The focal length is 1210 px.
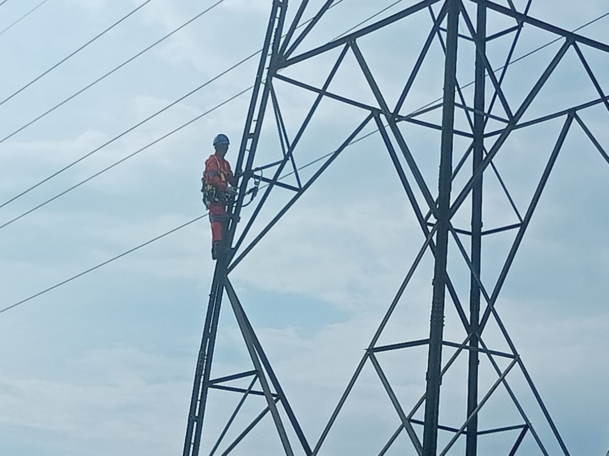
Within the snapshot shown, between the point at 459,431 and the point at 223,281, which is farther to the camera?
the point at 223,281

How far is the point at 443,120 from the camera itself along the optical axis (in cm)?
1577

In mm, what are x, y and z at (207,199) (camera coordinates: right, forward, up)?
(-1553, 19422, 452)

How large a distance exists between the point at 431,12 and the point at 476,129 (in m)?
1.99

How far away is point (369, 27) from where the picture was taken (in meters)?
16.7

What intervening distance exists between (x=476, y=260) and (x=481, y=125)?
2.14 m

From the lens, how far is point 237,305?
61.0 ft

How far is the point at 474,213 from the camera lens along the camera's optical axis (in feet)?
61.9

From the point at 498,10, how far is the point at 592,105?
228 cm

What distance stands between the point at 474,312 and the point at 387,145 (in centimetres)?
332

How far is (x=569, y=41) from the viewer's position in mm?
17281

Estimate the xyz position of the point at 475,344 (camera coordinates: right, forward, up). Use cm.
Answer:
(259, 1828, -177)

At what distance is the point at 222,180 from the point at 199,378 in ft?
10.5

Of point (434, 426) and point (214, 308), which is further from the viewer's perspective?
point (214, 308)

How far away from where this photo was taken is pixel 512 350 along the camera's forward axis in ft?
56.0

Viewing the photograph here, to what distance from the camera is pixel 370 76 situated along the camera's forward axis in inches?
664

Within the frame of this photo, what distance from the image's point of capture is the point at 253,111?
19031 mm

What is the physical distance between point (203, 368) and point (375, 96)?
5.36 m

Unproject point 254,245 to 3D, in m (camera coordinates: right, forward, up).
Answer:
(-0.77, 18.48, -0.28)

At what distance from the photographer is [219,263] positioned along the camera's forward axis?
19078mm

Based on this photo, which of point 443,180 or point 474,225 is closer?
point 443,180
